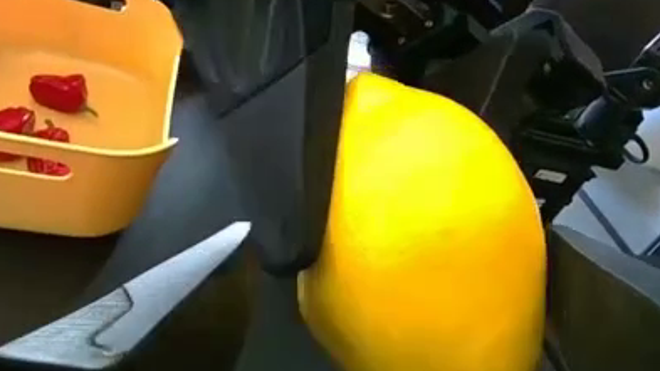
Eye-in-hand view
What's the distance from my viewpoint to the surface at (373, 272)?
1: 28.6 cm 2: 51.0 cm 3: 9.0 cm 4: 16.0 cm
3
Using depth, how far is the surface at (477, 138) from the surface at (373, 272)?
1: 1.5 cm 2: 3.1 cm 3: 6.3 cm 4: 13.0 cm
2
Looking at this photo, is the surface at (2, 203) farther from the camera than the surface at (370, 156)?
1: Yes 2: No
1
